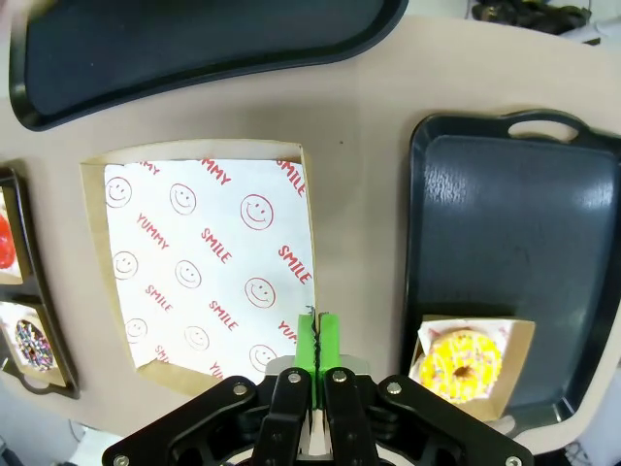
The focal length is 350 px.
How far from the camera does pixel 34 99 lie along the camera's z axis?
33.6 centimetres

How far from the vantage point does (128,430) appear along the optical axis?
493 millimetres

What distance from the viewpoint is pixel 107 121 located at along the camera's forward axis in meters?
0.34

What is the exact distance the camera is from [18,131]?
1.149 feet

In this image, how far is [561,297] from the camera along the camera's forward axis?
13.29 inches

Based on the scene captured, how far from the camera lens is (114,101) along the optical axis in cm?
32.4

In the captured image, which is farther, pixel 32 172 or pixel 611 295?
pixel 32 172

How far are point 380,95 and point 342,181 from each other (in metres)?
0.09

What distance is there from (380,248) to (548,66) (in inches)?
10.55

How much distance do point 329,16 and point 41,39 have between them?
15.06 inches

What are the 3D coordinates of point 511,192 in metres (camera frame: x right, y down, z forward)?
(0.201, -0.048, 0.312)

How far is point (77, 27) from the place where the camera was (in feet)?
1.00

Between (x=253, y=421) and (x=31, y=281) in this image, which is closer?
(x=253, y=421)

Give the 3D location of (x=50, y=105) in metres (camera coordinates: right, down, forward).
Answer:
(-0.331, -0.172, 0.336)

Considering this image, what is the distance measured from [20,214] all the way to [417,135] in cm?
48.8

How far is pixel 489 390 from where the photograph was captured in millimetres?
362

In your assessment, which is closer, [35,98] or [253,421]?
[253,421]
